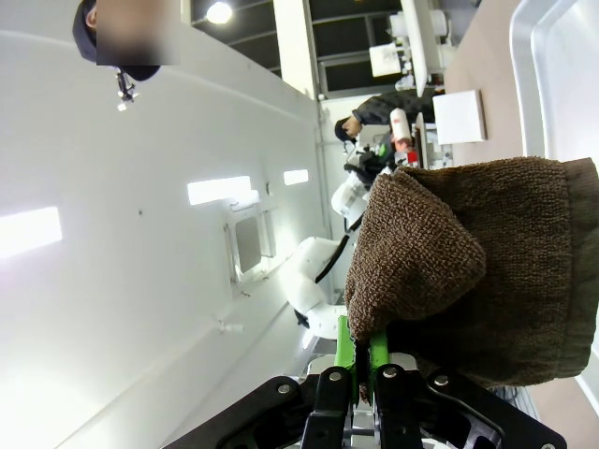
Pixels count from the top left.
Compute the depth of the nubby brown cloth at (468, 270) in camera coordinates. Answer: ~0.3 ft
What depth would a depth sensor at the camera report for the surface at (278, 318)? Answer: ~12.7 ft
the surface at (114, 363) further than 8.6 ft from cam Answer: no
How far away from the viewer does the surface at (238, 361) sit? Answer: ~9.8 ft
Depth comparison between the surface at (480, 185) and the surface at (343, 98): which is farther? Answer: the surface at (343, 98)
